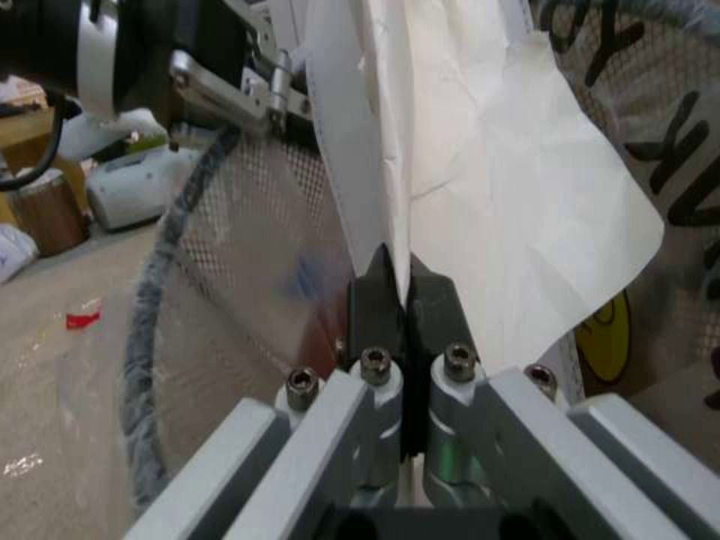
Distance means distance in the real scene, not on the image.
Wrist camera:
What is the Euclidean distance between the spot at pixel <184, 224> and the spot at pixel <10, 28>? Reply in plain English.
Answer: Roughly 86 millimetres.
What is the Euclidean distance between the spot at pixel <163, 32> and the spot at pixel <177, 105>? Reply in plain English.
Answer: Roughly 28 millimetres.
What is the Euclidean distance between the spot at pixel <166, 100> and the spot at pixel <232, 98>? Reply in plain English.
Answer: Roughly 33 millimetres.
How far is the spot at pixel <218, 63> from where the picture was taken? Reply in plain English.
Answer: About 168 millimetres from the camera.
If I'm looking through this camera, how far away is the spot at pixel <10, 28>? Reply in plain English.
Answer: 141 millimetres, roughly.
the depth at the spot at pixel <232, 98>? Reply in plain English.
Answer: It's 172 millimetres away.
